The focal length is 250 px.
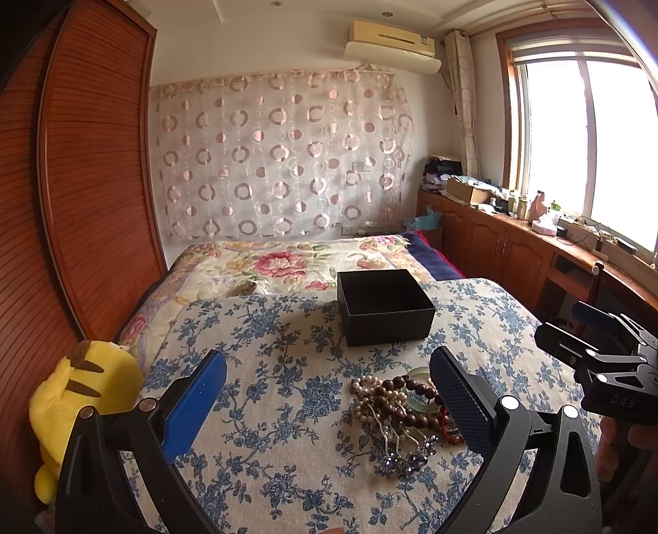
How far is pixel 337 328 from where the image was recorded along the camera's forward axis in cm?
39.0

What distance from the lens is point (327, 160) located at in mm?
1989

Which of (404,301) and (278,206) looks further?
(278,206)

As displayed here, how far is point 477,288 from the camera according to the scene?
0.493 metres

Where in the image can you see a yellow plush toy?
(82, 394)

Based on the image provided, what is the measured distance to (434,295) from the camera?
467 millimetres

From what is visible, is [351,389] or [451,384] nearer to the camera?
[451,384]

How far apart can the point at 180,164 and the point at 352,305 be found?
6.908 feet

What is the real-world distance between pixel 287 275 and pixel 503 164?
1.909 meters

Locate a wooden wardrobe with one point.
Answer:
(82,184)

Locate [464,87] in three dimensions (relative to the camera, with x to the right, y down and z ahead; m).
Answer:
(1.190, -1.679, 1.487)

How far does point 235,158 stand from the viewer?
182.9 centimetres

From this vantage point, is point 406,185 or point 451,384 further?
point 406,185

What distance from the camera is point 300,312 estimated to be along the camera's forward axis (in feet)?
1.410

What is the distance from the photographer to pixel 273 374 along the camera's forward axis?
12.07 inches

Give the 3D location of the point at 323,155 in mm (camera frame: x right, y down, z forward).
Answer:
(-47, -1052, 1962)

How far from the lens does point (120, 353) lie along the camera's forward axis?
0.433 meters

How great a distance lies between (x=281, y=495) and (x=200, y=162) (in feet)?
7.365

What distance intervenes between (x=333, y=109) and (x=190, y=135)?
122.8cm
